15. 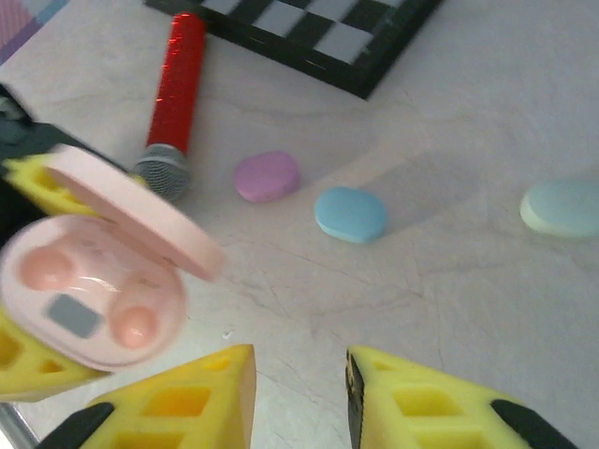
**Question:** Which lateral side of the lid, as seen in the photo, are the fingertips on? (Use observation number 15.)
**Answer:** right

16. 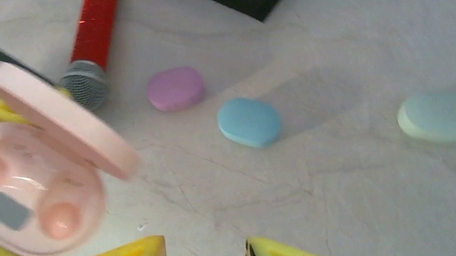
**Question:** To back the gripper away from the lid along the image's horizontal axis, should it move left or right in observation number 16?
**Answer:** right

